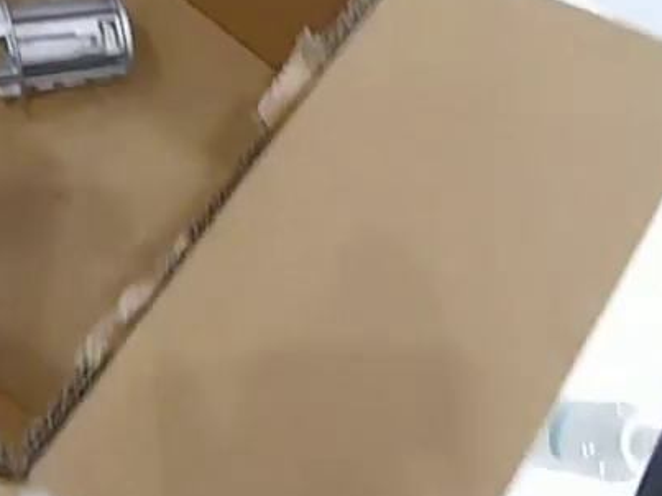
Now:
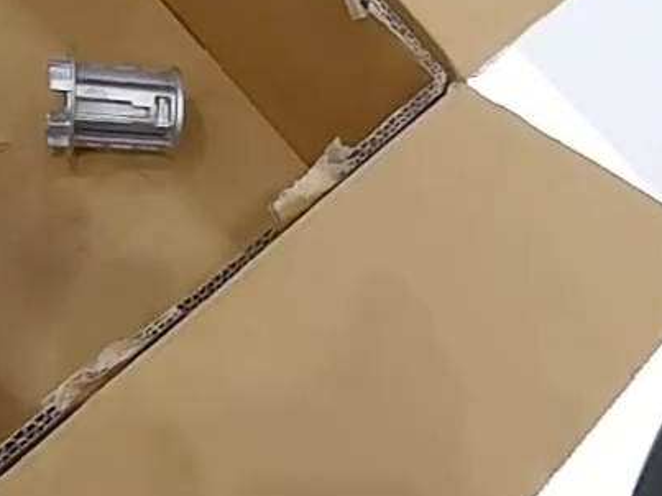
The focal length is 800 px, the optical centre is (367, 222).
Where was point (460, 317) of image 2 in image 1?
[475, 183]
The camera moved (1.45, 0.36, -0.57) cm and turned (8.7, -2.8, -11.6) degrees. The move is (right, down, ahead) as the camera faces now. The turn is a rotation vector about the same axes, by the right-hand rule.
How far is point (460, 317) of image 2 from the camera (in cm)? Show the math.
Match in image 1: (475, 183)
Lens distortion: small
Corrected for the turn = (475, 183) rotated by (-8.7, 2.8, 11.6) degrees = (509, 331)
Parallax in x = 509 − 460 = 49 px
Pixels from centre = 509 − 367 = 142 px
Depth = (focal length × move right − pixels from centre × move ahead) / parallax = (800 × 1.45 − 142 × (-0.57)) / 49 = (1160 − (-80.94)) / 49 = 1240.94 / 49 = 25.3 cm
